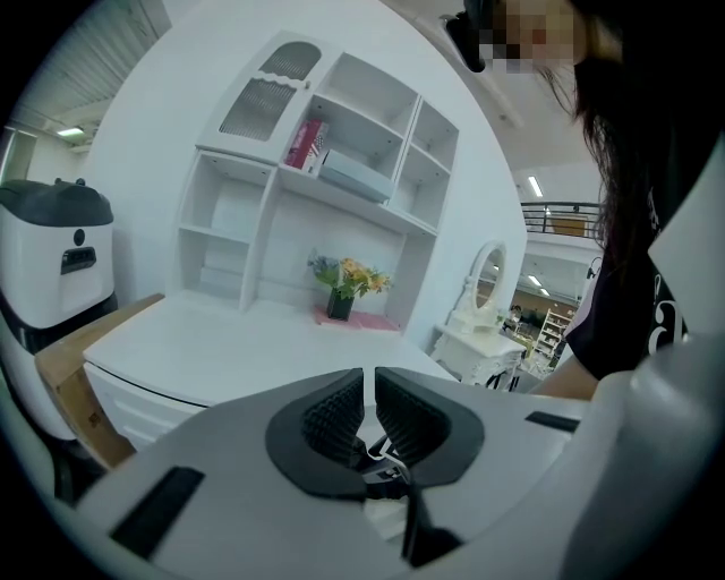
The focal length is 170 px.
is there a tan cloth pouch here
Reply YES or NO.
NO
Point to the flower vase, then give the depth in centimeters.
343,297, 63.9 centimetres
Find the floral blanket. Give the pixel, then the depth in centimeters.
Floral blanket not found
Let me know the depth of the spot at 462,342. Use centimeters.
102.3
